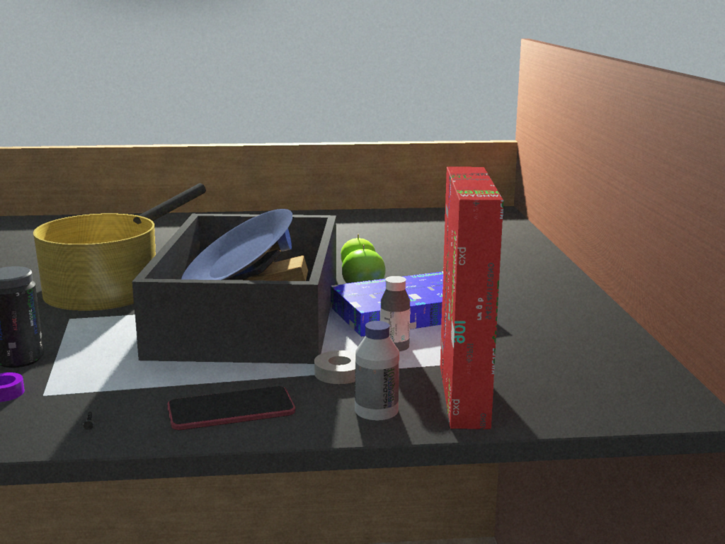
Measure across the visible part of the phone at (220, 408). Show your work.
Physical size ≈ 15.3 cm
Edges: (169, 415), (291, 400)
Size in pixels = √((291 − 169)² + (415 − 400)²) = 123 px
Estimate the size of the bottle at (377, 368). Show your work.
Physical size ≈ 12.3 cm
Edges: (377, 321), (377, 419)
Size in pixels = 419 − 321 = 98 px
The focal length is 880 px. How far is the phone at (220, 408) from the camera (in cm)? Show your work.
Distance from the camera = focal length × physical size / size in pixels = 880 × 15.3 / 123 = 109.5 cm
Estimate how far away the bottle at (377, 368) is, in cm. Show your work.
Distance from the camera = focal length × physical size / size in pixels = 880 × 12.3 / 98 = 110.4 cm
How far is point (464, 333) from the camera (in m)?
1.037
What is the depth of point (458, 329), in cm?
103.5
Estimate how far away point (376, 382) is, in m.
1.081
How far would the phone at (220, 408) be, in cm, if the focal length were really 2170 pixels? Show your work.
Distance from the camera = focal length × physical size / size in pixels = 2170 × 15.3 / 123 = 269.9 cm
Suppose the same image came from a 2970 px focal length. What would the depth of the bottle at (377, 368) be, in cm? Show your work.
Distance from the camera = focal length × physical size / size in pixels = 2970 × 12.3 / 98 = 372.8 cm
